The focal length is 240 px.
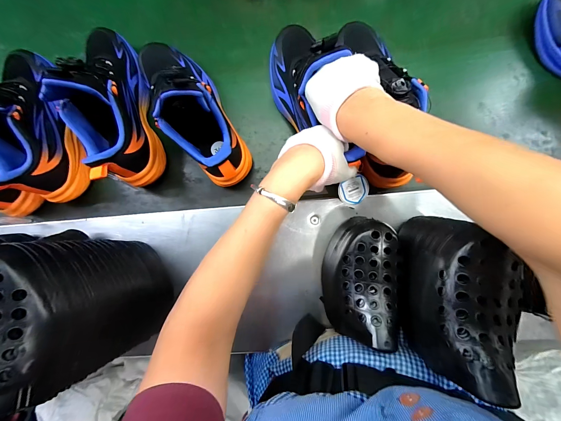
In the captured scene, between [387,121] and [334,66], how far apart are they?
95 millimetres

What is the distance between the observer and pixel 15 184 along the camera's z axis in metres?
0.34

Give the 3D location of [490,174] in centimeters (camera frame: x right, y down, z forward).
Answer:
(15.4, -2.6, 17.7)

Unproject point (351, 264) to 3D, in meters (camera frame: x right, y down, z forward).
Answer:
(0.089, 0.067, 0.301)

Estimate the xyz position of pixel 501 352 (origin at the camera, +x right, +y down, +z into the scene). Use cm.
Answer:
(18.7, 12.0, 20.3)

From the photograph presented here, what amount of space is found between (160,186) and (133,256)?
0.14 m

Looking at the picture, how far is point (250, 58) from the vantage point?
16.76 inches

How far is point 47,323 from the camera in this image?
225mm

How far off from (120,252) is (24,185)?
0.582 ft

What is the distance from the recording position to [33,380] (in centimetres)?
21.1

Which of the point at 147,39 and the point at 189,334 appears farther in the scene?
the point at 147,39

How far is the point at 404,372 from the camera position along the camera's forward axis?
264 mm

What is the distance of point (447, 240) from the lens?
0.24m

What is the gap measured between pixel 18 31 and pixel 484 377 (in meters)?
0.84

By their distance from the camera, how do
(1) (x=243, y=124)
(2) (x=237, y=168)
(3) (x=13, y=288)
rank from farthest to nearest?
(1) (x=243, y=124)
(2) (x=237, y=168)
(3) (x=13, y=288)

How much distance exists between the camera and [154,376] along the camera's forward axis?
20.4 centimetres

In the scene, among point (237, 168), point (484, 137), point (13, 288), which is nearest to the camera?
point (484, 137)

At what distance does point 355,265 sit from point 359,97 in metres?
0.19

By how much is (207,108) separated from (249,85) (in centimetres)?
13.7

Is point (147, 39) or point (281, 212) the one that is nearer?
point (281, 212)

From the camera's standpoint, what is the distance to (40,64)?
40.4 centimetres

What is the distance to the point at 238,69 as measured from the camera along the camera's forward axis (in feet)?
1.39

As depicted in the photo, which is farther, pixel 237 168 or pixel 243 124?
pixel 243 124
